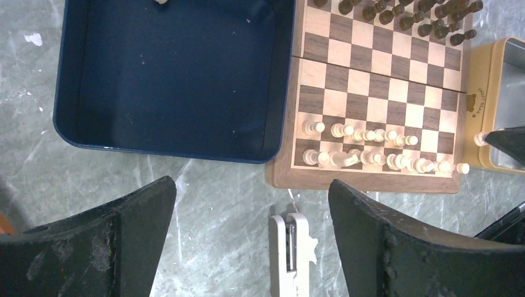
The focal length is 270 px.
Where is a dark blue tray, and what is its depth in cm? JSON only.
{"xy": [174, 68], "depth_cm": 27.3}
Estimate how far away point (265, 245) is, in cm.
31.2
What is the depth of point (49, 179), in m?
0.242
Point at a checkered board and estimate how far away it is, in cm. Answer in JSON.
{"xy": [369, 46], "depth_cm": 32.2}
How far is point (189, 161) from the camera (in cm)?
28.2
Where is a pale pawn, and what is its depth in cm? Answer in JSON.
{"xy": [342, 130], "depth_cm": 29.2}
